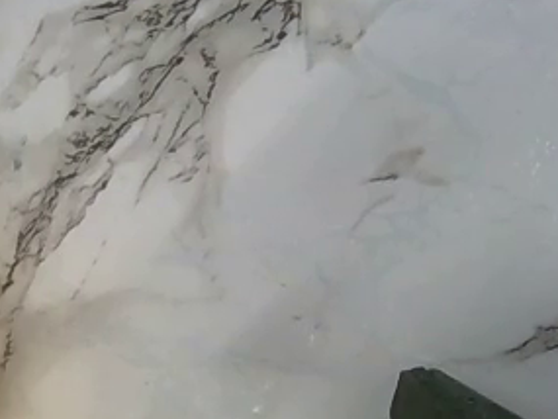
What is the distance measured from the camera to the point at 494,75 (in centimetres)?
17.6

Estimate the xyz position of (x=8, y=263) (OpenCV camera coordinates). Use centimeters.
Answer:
(-8.6, 1.7, 23.7)

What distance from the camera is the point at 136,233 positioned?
0.706 ft

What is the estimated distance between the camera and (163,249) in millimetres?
210

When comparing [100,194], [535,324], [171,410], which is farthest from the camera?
[100,194]

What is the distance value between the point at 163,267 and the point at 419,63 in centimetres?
8.4

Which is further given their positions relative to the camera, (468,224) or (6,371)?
(6,371)

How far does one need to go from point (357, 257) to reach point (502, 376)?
1.67 inches

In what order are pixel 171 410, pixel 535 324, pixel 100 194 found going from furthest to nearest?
pixel 100 194, pixel 171 410, pixel 535 324

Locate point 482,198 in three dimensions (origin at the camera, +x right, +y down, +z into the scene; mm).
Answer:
(44, -2, 173)

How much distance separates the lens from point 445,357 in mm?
172

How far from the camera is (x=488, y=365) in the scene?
167 millimetres

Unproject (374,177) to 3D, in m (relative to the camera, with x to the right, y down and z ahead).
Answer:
(0.022, -0.007, 0.185)

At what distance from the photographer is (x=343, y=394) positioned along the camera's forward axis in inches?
7.12

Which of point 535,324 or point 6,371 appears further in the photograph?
point 6,371

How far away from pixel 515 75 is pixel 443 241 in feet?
0.127

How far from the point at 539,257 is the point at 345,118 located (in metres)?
0.056

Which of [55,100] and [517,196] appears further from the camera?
[55,100]

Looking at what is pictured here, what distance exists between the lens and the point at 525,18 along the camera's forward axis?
0.574 ft

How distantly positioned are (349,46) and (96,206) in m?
0.085

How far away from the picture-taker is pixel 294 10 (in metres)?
0.202

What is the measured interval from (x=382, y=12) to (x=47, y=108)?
0.108 meters

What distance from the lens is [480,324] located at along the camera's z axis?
16.9cm
